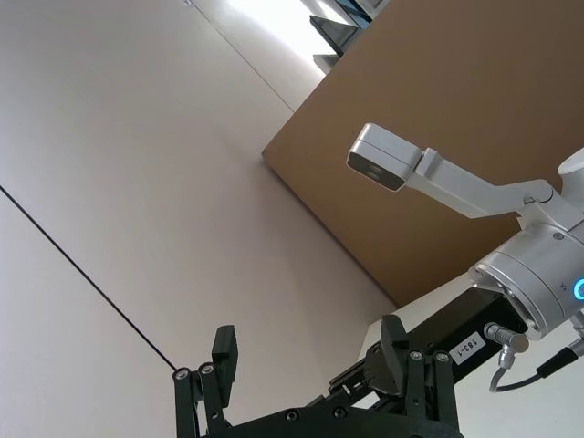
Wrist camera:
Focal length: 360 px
Operator: Estimate the distance between the camera and the big brown board seen at (474, 119). Give it in millimetres.
Robot: approx. 723 mm
Operator: Please tell me the depth of the spot at pixel (195, 35) as seen from the camera. Give it in millimetres.
Robot: approx. 1061 mm
Operator: how far away is the spot at pixel (387, 76) from the camera in this shot
Give it in millimetres.
Robot: approx. 748 mm
Operator: How far off is the big brown board seen at (474, 119) from the spot at pixel (158, 151)? Give it in millimetres.
Robot: approx. 647 mm
Operator: Please tell me the depth of the spot at pixel (249, 52) as seen from the camera. Give it in millimetres.
Robot: approx. 1198 mm
Operator: Please report the distance between the lens and the spot at pixel (158, 151). Give it in millimetres.
Robot: approx. 734 mm
